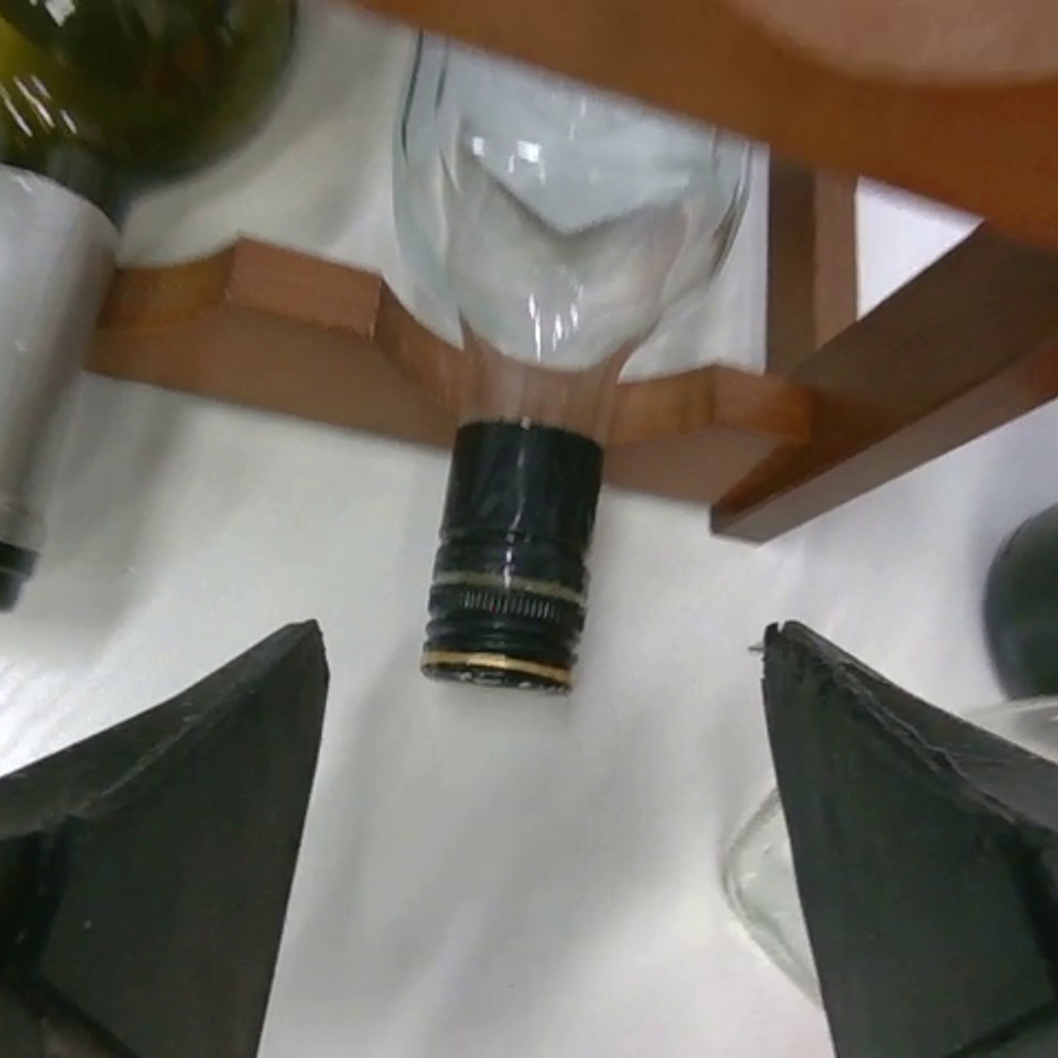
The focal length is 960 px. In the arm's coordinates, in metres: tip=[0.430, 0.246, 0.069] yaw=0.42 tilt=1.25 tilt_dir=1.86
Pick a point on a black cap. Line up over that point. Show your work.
Black cap: at (508, 589)
Where the gripper would land: (507, 661)
Gap right in the picture ≈ -0.001 m
Gap up in the picture ≈ 0.012 m
Picture right, in the arm's axes = (cos(yaw), sin(yaw)) = (cos(0.42), sin(0.42)) = (0.913, 0.408)
Picture up, in the arm's axes = (-sin(yaw), cos(yaw)) = (-0.408, 0.913)
Move = gap right · picture right + gap up · picture up = -0.001 · (0.913, 0.408) + 0.012 · (-0.408, 0.913) = (-0.006, 0.011) m
Target = tip + move = (0.430, 0.246) + (-0.006, 0.011) = (0.424, 0.257) m
Distance to move = √((-0.006)² + 0.011²) = 0.013 m
Lined up before moving (within 0.02 m)? 0.013 < 0.02, so yes
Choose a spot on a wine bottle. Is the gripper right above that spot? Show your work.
Wine bottle: at (567, 192)
Where the gripper would land: (507, 661)
Gap right in the picture ≈ 0.001 m
Gap up in the picture ≈ 0.079 m
Picture right, in the arm's axes = (cos(yaw), sin(yaw)) = (cos(0.42), sin(0.42)) = (0.913, 0.408)
Picture up, in the arm's axes = (-sin(yaw), cos(yaw)) = (-0.408, 0.913)
Move = gap right · picture right + gap up · picture up = 0.001 · (0.913, 0.408) + 0.079 · (-0.408, 0.913) = (-0.031, 0.073) m
Target = tip + move = (0.430, 0.246) + (-0.031, 0.073) = (0.399, 0.319) m
Distance to move = √((-0.031)² + 0.073²) = 0.079 m
Lined up (within 0.02 m)? 0.079 ≥ 0.02, so no
